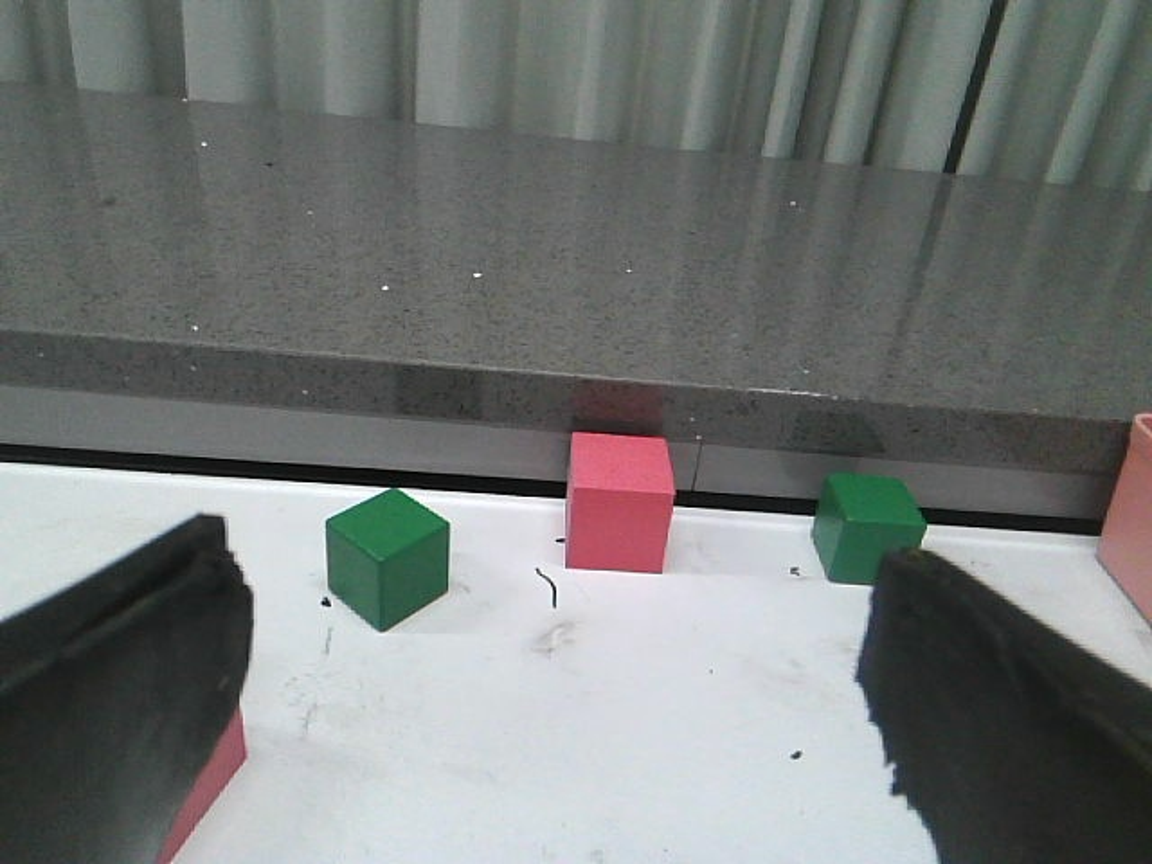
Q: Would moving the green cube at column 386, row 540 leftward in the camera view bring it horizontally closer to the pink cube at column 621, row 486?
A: no
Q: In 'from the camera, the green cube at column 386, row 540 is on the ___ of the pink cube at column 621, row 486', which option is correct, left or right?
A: left
